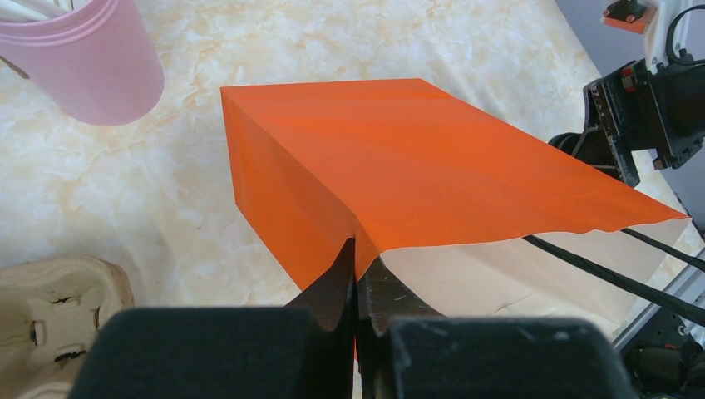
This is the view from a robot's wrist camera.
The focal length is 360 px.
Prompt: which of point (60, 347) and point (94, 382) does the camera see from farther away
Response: Point (60, 347).

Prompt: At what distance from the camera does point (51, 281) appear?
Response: 26.8 cm.

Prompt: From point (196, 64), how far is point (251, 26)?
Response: 8.3 cm.

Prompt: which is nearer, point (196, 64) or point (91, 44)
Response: Point (91, 44).

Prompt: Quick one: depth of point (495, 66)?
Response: 52.8 cm.

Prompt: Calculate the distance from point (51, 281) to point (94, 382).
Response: 32.1 cm.

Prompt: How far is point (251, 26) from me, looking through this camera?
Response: 43.1 cm.

